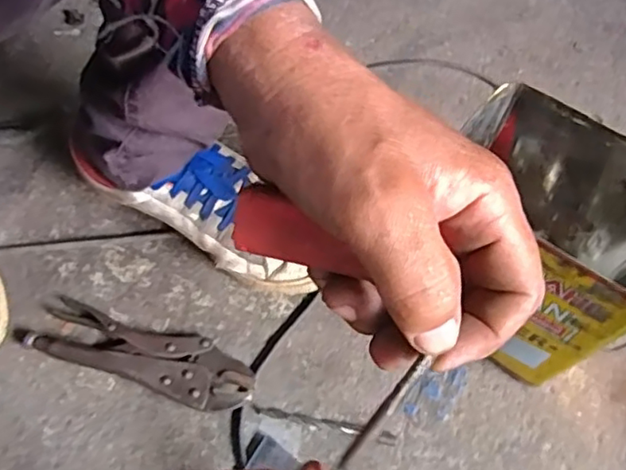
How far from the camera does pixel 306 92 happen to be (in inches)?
7.70

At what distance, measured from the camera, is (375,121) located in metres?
0.193

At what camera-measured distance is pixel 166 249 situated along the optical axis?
2.157 ft

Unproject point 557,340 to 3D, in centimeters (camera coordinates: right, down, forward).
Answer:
(18.8, 8.1, 46.5)

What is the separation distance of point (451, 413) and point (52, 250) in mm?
433

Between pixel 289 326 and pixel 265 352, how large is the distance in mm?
35

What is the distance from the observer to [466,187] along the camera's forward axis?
20.4 cm

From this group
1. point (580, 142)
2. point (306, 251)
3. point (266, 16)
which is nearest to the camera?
point (266, 16)

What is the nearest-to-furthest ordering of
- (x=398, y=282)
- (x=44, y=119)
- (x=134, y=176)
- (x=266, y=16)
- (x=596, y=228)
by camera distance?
(x=398, y=282) < (x=266, y=16) < (x=596, y=228) < (x=134, y=176) < (x=44, y=119)

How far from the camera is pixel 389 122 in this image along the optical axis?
0.638 ft

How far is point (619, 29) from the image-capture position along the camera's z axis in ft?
2.451

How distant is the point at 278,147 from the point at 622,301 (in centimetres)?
27.0

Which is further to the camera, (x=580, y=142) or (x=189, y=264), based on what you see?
(x=189, y=264)

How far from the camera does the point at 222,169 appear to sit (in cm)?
58.0

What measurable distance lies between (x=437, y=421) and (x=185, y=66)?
459 millimetres

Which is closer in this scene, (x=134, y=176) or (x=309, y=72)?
(x=309, y=72)

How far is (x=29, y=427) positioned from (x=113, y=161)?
0.256m

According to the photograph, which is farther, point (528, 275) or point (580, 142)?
point (580, 142)

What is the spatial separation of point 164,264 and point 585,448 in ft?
1.464

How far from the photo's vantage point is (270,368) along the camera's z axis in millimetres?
601

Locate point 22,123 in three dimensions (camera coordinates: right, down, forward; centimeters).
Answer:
(-32.6, -12.9, 72.3)

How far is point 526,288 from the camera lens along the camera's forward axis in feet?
0.694

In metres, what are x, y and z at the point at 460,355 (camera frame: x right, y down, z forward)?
(0.051, 0.041, 0.212)
